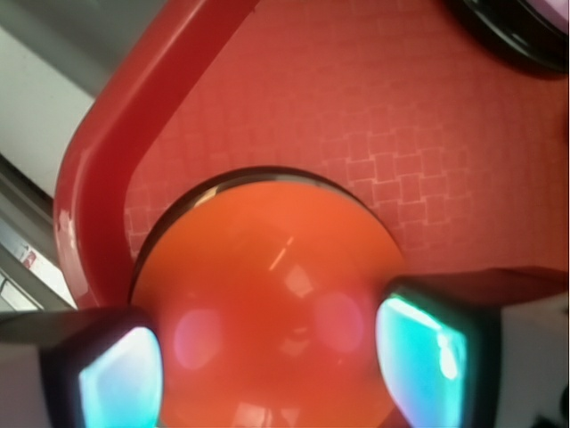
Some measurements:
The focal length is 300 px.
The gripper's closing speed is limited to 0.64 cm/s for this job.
> how far away is the spot at x=85, y=175 from the camera in this shot
Use metres. Format: JSON
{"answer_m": 0.093}
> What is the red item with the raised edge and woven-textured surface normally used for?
Holding or carrying items.
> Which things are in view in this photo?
The photo shows a red tray, a shiny orange disc with a dark rim, part of a black-rimmed round object and two gripper fingers.
> Let me know whether the orange button near x=267, y=267 is farther from the camera than 0.1 m. Format: JSON
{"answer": false}
> Depth reading at the spot at x=463, y=116 in metres? Format: JSON
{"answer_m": 0.099}
> how far is it the spot at x=209, y=223 to the orange button near x=267, y=267
Use metres. Format: JSON
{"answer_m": 0.019}
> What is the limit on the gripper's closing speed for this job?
The gripper's closing speed is limited to 0.64 cm/s.
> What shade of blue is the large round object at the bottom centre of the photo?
It is orange, not blue.
